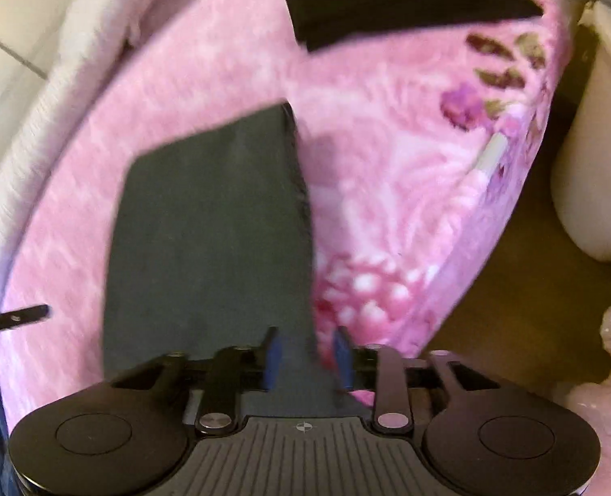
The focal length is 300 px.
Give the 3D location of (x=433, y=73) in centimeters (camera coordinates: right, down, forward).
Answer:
(14.1, -19.1, 26.8)

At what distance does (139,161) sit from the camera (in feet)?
1.139

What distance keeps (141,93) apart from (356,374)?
602 mm

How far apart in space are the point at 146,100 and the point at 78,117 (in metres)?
0.323

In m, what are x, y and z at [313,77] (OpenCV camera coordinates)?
(0.011, -0.206, 0.324)

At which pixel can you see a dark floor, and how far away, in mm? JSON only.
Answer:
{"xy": [526, 304], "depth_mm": 646}

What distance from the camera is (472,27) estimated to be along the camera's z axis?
26.0 centimetres

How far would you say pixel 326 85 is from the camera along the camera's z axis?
313mm

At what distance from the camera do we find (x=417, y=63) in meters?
0.279

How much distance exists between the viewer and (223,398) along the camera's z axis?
2.52 inches

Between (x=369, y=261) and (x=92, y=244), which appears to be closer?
(x=369, y=261)

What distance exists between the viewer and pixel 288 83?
0.335m

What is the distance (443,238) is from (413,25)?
0.903 feet

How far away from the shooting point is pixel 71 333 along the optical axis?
0.355 metres

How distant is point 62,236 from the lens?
0.436 meters

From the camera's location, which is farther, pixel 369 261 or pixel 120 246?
pixel 120 246

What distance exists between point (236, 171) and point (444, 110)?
8.31 inches

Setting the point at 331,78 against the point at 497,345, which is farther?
the point at 497,345
